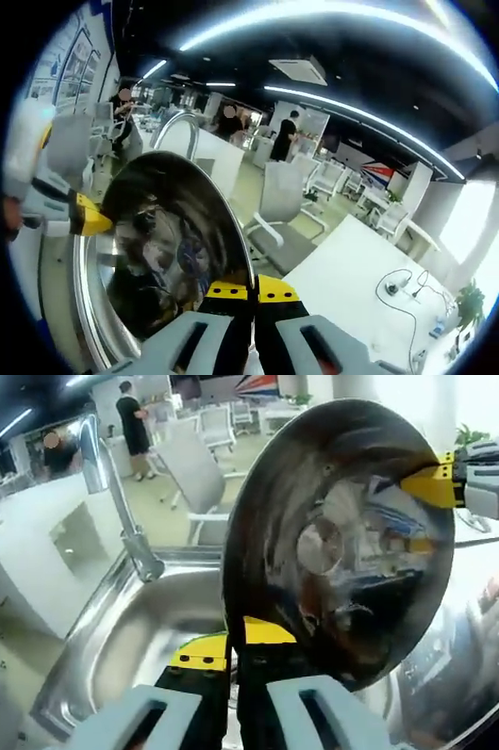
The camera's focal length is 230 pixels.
Operator: I want the depth gap: how far behind the shiny round steel bowl seen at 342,540 is the spot at 108,522? Answer in inches. Reply in plain English.
Robot: Roughly 53.2 inches farther from the camera.
Operator: Distance of the spot at 381,540 from the lens? Answer in inches. Reply in plain English.
Robot: 5.9 inches from the camera.
Operator: From the viewpoint of this shot, is the spot at 209,606 under 7 inches away?
Robot: no
Operator: What's farther from the viewpoint: the spot at 252,518 or the spot at 112,658? Reply in plain English.
Robot: The spot at 112,658, I'd say.
